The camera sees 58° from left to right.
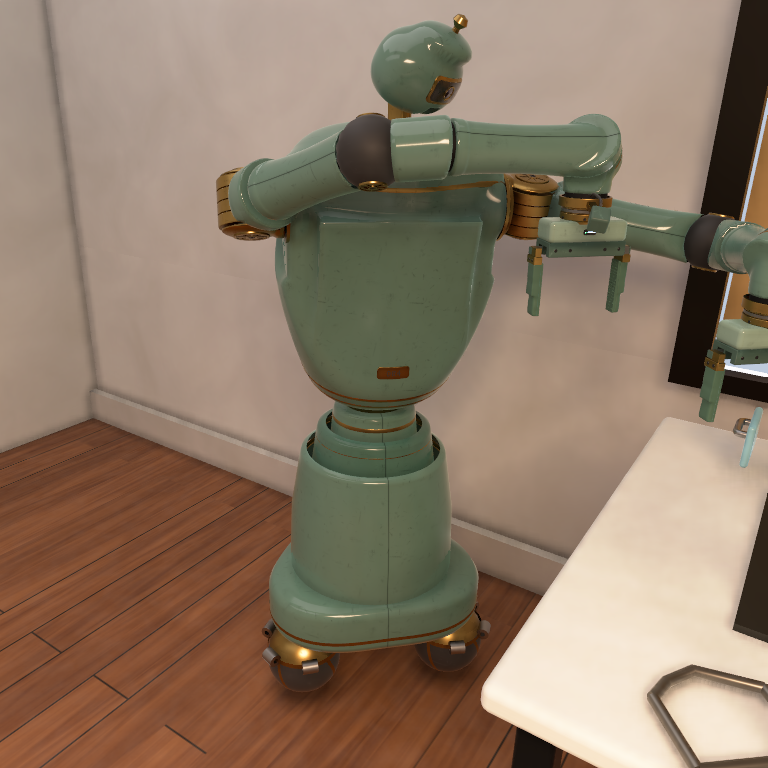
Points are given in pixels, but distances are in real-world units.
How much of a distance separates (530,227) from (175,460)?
174.3cm

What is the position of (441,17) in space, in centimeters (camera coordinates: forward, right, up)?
(157.5, 13.2, 84.2)

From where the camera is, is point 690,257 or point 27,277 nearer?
point 690,257

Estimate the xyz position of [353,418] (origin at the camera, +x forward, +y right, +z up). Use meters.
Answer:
(1.369, -0.061, -0.069)

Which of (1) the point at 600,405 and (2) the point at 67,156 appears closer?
(1) the point at 600,405

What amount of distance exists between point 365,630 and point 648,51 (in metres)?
1.296

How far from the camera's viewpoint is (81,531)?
6.779 feet

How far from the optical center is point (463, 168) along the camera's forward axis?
86.0cm

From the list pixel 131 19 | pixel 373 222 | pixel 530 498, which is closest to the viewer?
pixel 373 222

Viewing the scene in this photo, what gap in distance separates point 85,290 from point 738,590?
2.534m

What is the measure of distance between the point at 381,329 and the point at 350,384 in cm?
12.2

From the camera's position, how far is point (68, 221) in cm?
253.4

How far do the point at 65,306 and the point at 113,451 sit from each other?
1.915 ft

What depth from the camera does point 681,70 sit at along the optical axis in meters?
1.345

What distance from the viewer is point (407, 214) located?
1.112m

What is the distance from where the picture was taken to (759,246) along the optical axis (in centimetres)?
83.6

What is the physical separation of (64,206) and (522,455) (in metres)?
1.884

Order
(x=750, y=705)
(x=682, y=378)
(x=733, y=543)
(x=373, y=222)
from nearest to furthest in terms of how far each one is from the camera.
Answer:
(x=750, y=705) → (x=733, y=543) → (x=373, y=222) → (x=682, y=378)

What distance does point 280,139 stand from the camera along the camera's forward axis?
6.323 feet

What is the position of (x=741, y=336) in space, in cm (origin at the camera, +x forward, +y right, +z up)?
(85.4, 44.5, 5.9)

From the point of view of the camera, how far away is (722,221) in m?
1.078

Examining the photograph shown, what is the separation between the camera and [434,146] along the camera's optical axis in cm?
83.7

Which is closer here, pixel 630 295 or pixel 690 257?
pixel 690 257
